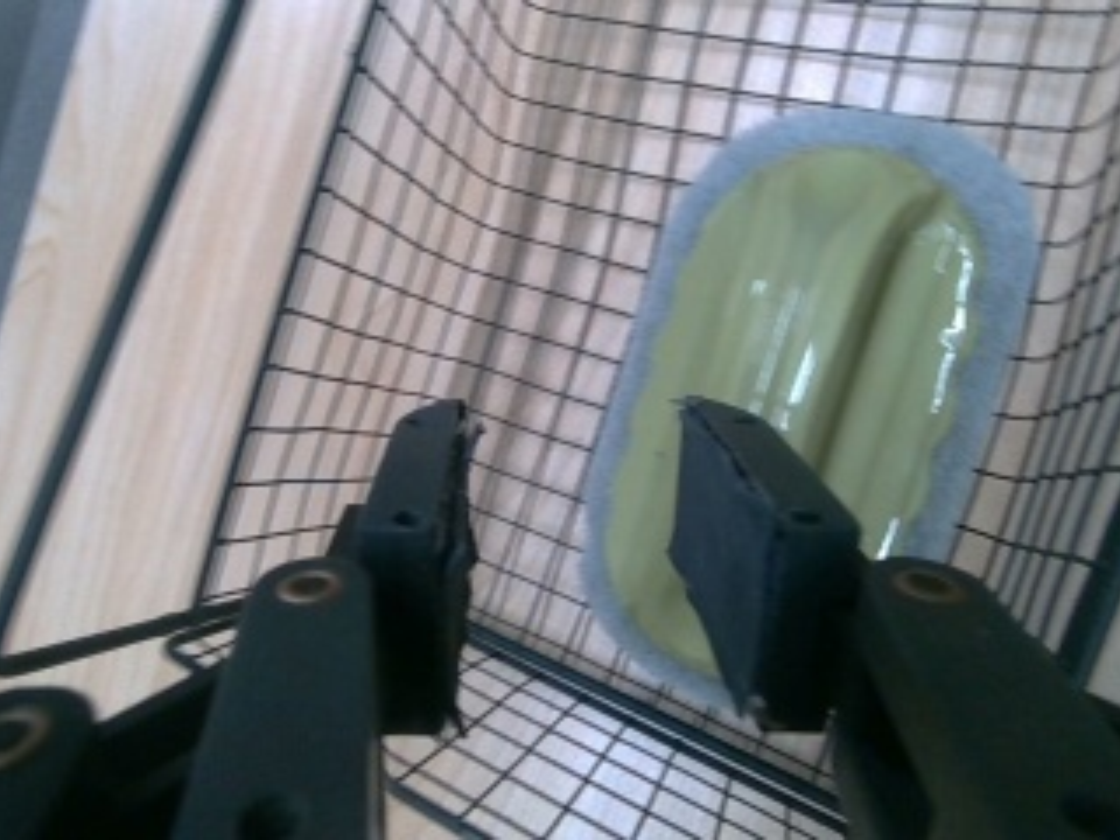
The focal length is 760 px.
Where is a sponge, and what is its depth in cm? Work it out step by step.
Location: (824, 330)
Edges: (628, 354), (978, 465)
Size in pixels = sqrt((978 - 628)^2 + (465 - 354)^2) = 367 px
True size: about 7.8 cm
Distance from the camera = focal length * true size / size in pixels = 760 * 7.8 / 367 = 16.2 cm
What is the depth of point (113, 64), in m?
0.301
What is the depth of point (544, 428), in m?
0.216
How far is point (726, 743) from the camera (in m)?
0.184
